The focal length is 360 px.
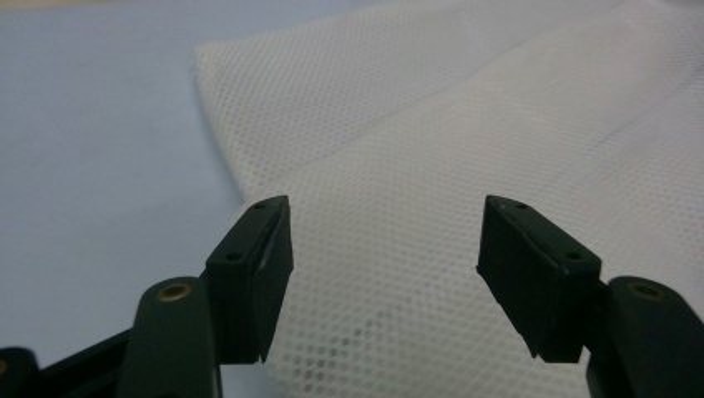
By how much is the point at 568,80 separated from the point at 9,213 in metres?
0.326

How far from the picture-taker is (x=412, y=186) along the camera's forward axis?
0.191 metres

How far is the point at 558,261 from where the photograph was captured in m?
0.070

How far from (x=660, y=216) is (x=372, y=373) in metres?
0.184

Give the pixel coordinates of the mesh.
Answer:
(465, 166)

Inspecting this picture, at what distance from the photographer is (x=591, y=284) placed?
0.225 feet

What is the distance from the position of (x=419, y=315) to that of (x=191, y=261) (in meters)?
0.107

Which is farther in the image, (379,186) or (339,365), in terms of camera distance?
(379,186)

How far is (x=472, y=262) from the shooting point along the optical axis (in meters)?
0.173

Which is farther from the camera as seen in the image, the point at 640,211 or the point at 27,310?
the point at 640,211

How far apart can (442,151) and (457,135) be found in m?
0.016

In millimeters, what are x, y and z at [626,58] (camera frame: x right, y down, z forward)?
(197, -101, 256)

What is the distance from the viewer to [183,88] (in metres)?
0.207

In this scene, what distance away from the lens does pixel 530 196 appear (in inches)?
7.73

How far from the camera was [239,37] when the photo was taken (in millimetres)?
228

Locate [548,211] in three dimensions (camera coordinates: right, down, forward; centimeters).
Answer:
(10.6, 0.7, 19.3)

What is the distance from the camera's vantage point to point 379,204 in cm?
18.5
